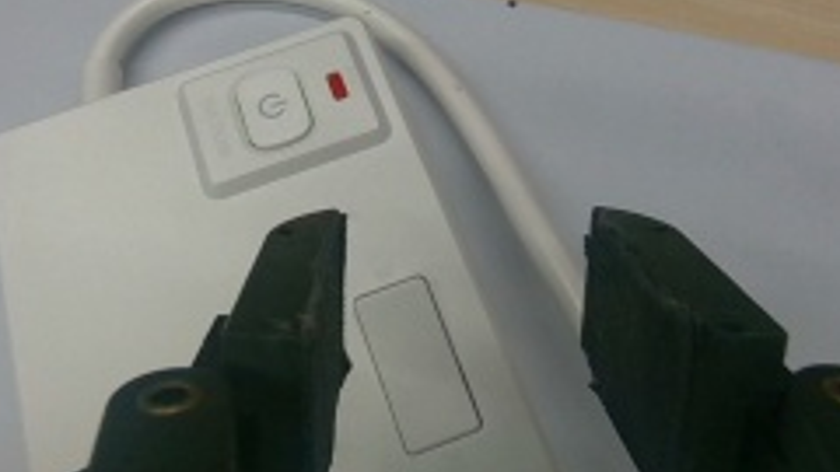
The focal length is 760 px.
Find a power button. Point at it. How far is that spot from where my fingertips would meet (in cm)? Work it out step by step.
Where the fingertips would meet: at (457, 270), depth ≈ 11.2 cm
Power button: at (267, 92), depth ≈ 15.5 cm
Ahead = object depth − fingertip depth = 15.5 − 11.2 = 4.3 cm
Right of the fingertips ≈ -3.5 cm
Down from the fingertips ≈ -3.4 cm
Total distance = √(ahead² + right² + down²) = √(4.3² + (-3.5)² + (-3.4)²) = 6.5 cm
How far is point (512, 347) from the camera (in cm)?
15.9
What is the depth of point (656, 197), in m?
0.171
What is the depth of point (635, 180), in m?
0.173
